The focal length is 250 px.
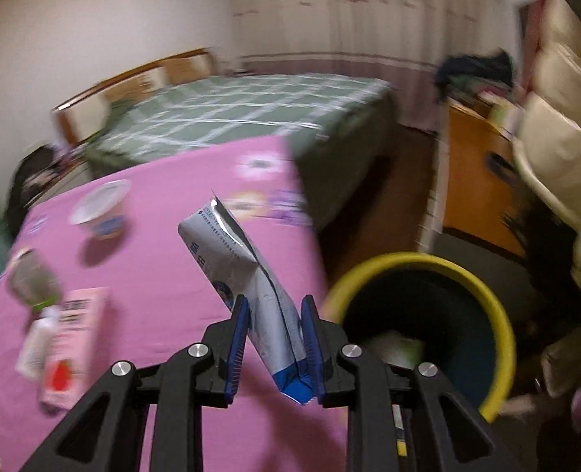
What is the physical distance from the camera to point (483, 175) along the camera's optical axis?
2.154 ft

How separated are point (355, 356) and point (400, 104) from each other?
114.20 inches

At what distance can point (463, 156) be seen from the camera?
75.7 cm

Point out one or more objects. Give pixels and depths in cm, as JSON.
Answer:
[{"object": "yellow-rimmed dark bin", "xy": [432, 321], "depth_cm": 31.3}]

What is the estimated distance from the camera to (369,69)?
2229mm

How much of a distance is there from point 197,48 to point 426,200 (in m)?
2.908

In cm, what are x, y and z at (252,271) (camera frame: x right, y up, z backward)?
(-1.9, -1.7, -12.2)

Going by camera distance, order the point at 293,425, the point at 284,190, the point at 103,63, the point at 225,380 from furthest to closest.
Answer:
1. the point at 103,63
2. the point at 284,190
3. the point at 293,425
4. the point at 225,380

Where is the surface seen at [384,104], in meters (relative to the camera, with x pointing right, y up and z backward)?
(0.669, 0.915, -1.513)

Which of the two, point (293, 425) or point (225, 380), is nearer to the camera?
point (225, 380)

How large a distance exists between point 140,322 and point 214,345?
0.174m

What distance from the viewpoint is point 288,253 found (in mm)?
251

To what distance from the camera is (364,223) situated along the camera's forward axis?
1.421 m

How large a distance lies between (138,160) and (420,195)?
5.642ft

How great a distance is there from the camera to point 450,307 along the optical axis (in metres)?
0.289

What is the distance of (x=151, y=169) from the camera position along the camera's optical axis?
392 millimetres

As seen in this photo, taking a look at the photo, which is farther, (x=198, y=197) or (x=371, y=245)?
(x=371, y=245)

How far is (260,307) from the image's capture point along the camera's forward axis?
0.113 m
